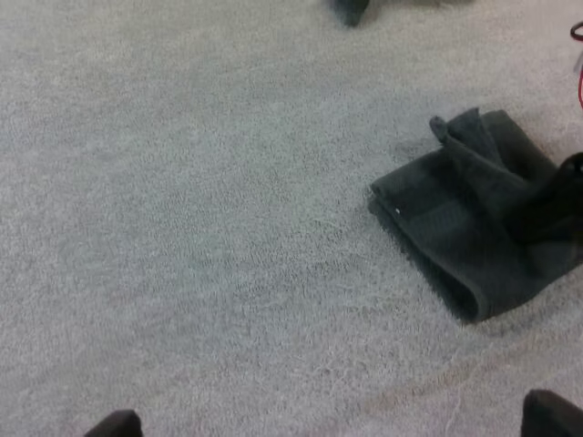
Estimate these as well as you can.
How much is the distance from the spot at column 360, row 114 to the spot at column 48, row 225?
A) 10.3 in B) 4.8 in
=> A) 10.3 in
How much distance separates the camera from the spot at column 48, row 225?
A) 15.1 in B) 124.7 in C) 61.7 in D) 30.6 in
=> A) 15.1 in
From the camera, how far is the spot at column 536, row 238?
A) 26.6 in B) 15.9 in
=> B) 15.9 in
